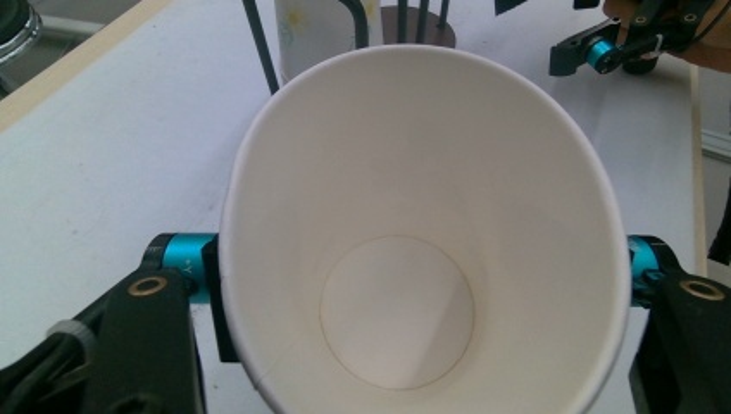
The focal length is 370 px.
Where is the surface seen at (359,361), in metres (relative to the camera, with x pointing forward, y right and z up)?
(0.108, -0.001, -0.045)

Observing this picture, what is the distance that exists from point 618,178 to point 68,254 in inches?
14.55

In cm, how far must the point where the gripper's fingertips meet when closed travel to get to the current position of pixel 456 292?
2.6

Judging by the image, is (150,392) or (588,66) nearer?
(150,392)

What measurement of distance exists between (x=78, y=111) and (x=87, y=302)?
0.184 meters

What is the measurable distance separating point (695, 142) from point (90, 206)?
1.428 feet

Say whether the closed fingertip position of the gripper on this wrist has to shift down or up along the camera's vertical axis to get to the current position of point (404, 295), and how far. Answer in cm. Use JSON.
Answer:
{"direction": "down", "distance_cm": 2.2}

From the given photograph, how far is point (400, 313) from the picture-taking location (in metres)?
0.117

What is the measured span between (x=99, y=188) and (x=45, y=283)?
72mm

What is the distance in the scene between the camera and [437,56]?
8.9 centimetres

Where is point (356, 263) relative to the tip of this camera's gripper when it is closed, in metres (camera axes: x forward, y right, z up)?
(0.009, -0.013, -0.012)

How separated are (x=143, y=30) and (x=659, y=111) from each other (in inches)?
18.72

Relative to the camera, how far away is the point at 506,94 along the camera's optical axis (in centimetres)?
8.7

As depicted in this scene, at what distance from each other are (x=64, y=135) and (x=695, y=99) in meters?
0.508

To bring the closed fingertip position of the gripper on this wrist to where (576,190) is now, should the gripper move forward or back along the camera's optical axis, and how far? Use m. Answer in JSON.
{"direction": "back", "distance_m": 0.035}

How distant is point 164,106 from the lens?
314mm

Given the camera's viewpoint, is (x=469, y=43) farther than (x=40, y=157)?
Yes

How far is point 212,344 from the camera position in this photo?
0.669 feet

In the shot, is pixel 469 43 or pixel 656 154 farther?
pixel 469 43

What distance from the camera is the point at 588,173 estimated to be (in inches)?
2.96

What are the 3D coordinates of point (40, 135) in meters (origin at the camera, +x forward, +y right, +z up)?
(0.301, -0.262, 0.057)

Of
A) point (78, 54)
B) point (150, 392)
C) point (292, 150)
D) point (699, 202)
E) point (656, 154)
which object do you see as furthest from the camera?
point (78, 54)

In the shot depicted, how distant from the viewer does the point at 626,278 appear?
65 millimetres

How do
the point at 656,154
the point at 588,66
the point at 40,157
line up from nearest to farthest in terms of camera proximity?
the point at 656,154
the point at 40,157
the point at 588,66

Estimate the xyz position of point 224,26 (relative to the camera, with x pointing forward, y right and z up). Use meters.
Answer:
(0.376, -0.140, 0.182)

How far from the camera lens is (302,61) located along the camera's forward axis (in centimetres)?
21.5

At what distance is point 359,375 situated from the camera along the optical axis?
10.6cm
